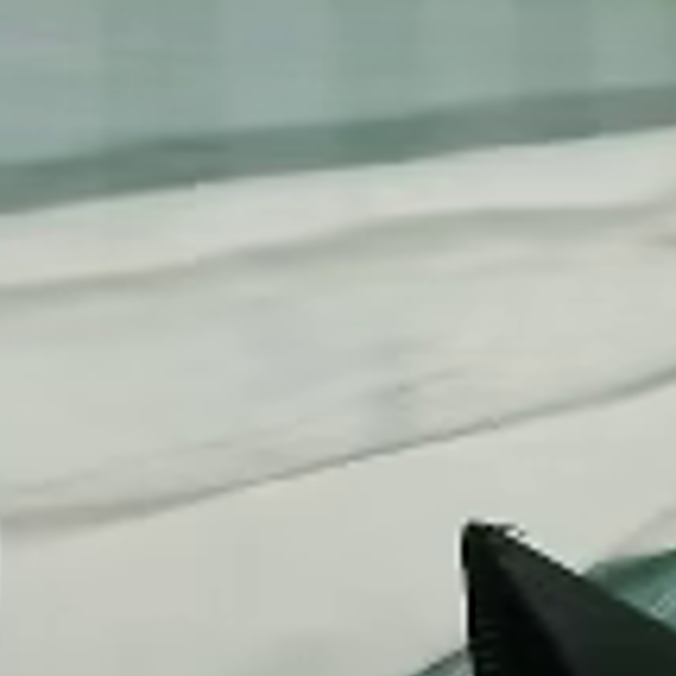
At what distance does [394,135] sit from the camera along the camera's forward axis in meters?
0.438

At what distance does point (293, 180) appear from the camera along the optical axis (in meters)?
0.412

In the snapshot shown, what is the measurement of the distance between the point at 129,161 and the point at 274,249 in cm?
5.1

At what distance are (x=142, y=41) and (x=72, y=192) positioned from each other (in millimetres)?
44

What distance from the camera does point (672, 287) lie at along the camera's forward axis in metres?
0.521

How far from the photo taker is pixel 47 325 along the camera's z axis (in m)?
0.361

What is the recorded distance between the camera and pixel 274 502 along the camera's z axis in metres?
0.409

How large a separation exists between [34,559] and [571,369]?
0.654 ft

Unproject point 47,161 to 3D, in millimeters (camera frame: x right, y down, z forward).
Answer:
(-70, -43, 362)

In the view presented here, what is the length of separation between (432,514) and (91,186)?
0.487 feet

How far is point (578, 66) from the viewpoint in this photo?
0.490 meters

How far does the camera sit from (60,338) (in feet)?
1.193

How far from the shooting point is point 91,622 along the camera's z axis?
371mm

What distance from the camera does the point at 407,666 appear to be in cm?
44.5

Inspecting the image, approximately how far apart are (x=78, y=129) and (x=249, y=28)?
6.1 cm

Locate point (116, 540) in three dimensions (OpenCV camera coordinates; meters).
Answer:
(-0.055, 0.050, 0.376)

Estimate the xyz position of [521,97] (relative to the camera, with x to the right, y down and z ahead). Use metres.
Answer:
(0.056, -0.074, 0.473)

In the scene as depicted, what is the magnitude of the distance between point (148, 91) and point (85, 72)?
0.062 feet
